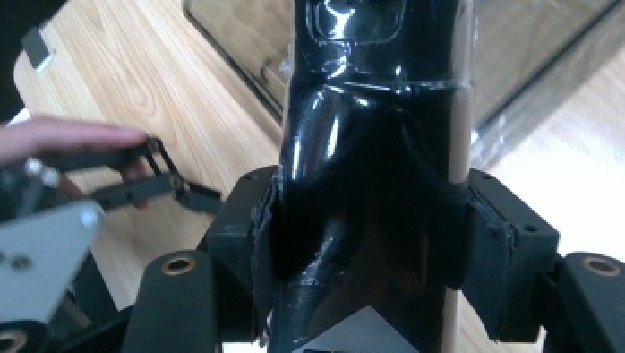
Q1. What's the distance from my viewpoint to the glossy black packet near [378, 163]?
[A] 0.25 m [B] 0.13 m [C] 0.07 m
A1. C

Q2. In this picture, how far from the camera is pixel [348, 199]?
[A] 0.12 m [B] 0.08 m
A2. B

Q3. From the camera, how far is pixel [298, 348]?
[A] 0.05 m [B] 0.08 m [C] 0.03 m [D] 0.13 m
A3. B

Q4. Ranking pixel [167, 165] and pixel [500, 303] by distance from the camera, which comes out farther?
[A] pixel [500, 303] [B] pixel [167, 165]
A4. B

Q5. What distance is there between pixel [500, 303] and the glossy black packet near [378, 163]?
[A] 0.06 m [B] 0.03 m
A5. B

